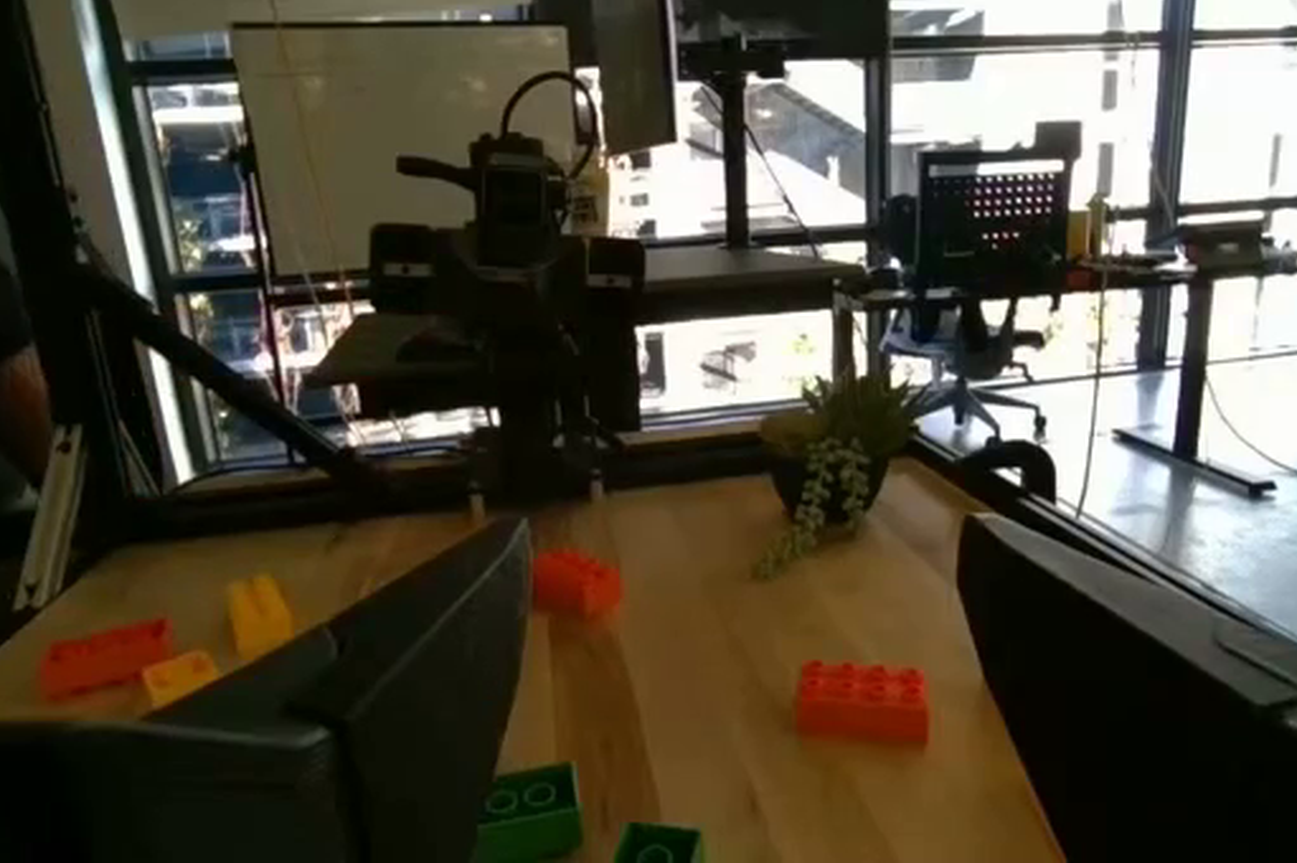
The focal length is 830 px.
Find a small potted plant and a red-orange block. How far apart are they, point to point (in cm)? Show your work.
Small potted plant: pixel (838, 440), depth ~ 63.5 cm
Red-orange block: pixel (859, 701), depth ~ 40.1 cm
Gap in the image plane ~ 12.4 cm
Depth gap = 63.5 - 40.1 = 23.4 cm
Distance = sqrt(gap in the image plane**2 + depth gap**2) = sqrt(12.4**2 + 23.4**2) = 26.5 cm
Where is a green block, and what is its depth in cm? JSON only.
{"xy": [534, 803], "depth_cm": 34.3}
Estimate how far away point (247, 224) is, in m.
3.14
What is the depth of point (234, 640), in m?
0.53
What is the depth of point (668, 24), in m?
1.15
